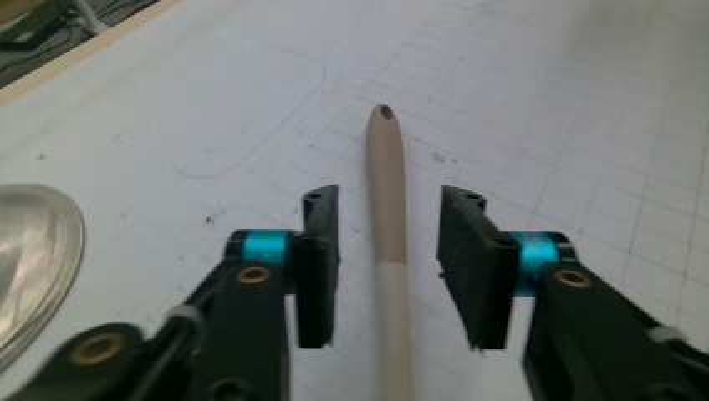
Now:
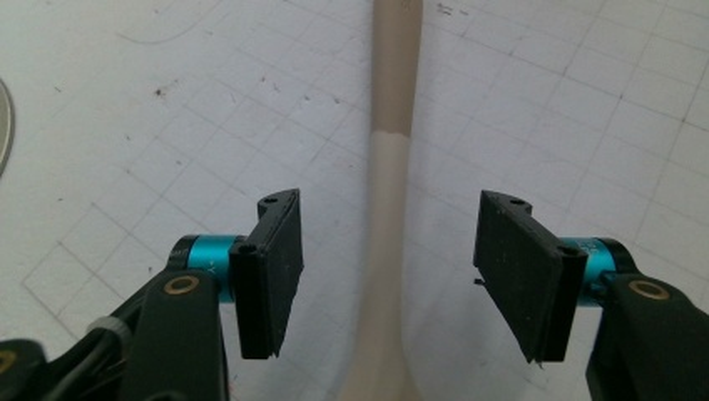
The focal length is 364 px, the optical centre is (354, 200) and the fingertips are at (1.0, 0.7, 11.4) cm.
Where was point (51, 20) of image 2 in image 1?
[121, 157]
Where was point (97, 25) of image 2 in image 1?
[159, 162]
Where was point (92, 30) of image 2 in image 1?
[155, 166]
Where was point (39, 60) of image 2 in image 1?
[109, 190]
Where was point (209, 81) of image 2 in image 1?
[251, 211]
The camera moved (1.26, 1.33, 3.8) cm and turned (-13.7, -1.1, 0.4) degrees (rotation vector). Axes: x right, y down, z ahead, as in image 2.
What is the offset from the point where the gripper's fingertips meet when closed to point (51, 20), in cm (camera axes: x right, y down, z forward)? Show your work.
In image 1: (121, 157)
Lens distortion: small
Without the rotation = (121, 157) rotated by (13.7, 1.1, -0.4) degrees = (117, 67)
Shift in x = 117 - 51 = 66 px
Pixels from centre = 117 - 354 = -237 px
Depth = (focal length * move right - pixels from centre * move ahead) / shift = (364 * 1.26 - (-237) * 3.8) / 66 = (458.64 - (-900.6)) / 66 = 1359.24 / 66 = 20.6 cm
Right of the camera ~ -17.3 cm
Down from the camera ~ -10.3 cm
From the fingertips = (right, down, depth) - fingertips = (-17.3, -10.3, 20.6) - (1.0, 0.7, 11.4) = (-18.3, -11.0, 9.2) cm
If I closed now, would that point be between the fingertips? no
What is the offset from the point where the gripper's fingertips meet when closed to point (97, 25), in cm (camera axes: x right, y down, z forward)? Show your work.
In image 1: (159, 162)
Lens distortion: small
Without the rotation = (159, 162) rotated by (13.7, 1.1, -0.4) degrees = (157, 72)
Shift in x = 157 - 97 = 60 px
Pixels from centre = 157 - 354 = -197 px
Depth = (focal length * move right - pixels from centre * move ahead) / shift = (364 * 1.26 - (-197) * 3.8) / 60 = (458.64 - (-748.6)) / 60 = 1207.24 / 60 = 20.1 cm
Right of the camera ~ -14.3 cm
Down from the camera ~ -9.8 cm
From the fingertips = (right, down, depth) - fingertips = (-14.3, -9.8, 20.1) - (1.0, 0.7, 11.4) = (-15.3, -10.5, 8.7) cm
If I closed now, would that point be between the fingertips? no
